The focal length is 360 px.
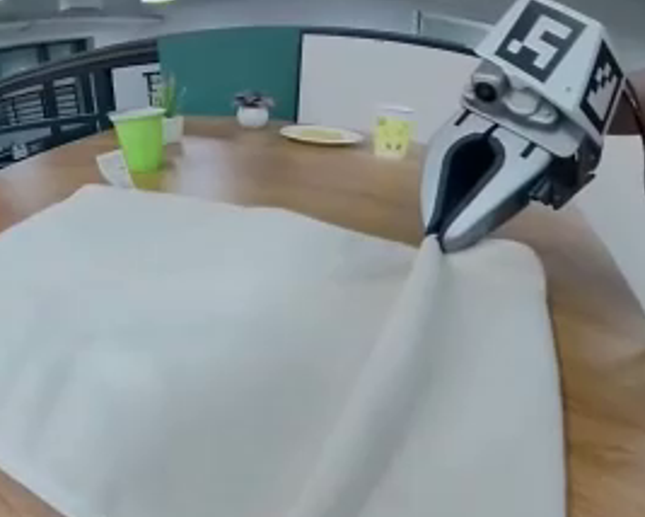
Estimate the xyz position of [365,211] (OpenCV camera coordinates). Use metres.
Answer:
(0.046, -0.050, 0.402)

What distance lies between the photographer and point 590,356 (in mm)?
235

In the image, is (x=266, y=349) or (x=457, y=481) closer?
(x=457, y=481)

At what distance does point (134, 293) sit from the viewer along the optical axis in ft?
0.752

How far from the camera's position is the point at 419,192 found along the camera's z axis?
0.500 m

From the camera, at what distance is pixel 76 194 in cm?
41.5

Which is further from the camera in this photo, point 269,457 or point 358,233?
point 358,233

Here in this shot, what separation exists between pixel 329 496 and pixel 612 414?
0.193m

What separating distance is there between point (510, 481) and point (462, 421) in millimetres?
35

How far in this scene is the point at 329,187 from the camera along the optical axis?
0.466m

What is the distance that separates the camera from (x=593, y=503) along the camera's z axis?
0.128 metres

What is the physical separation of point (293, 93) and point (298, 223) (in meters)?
0.656

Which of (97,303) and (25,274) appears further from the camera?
(25,274)

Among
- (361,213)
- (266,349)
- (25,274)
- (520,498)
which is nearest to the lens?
(520,498)

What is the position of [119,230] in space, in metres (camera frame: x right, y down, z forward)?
(-0.185, -0.035, 0.318)

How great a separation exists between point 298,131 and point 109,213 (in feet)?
1.512

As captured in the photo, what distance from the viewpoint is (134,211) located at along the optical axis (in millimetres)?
361

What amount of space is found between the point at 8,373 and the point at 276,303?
0.548 feet

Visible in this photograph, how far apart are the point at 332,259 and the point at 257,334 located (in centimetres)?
10.7

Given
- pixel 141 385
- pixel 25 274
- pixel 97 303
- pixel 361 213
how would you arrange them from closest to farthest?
pixel 141 385 < pixel 97 303 < pixel 25 274 < pixel 361 213

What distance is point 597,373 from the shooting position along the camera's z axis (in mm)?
219

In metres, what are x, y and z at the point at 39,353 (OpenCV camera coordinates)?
(-0.163, 0.044, 0.170)

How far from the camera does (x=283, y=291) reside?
242 mm
